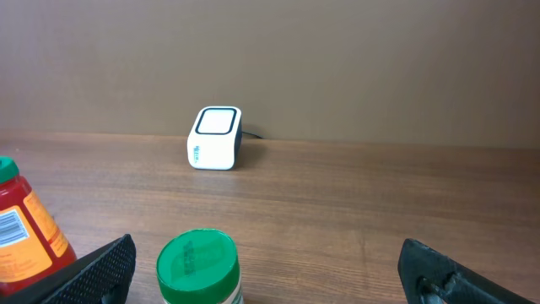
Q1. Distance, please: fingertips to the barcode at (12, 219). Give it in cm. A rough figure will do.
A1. 26

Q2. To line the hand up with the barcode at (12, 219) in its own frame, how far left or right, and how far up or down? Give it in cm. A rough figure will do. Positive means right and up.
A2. -22, -8

